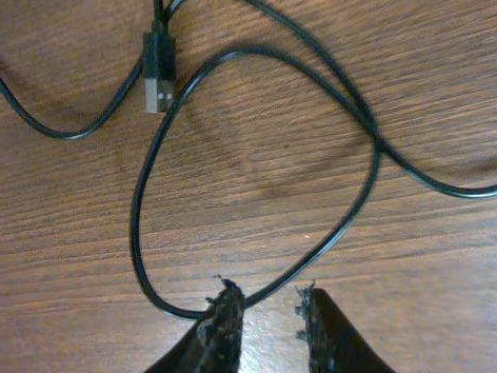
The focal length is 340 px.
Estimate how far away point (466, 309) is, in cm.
13.8
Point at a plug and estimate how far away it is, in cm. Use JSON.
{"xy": [158, 41], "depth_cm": 13.1}
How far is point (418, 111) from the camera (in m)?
0.13
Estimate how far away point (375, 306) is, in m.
0.15
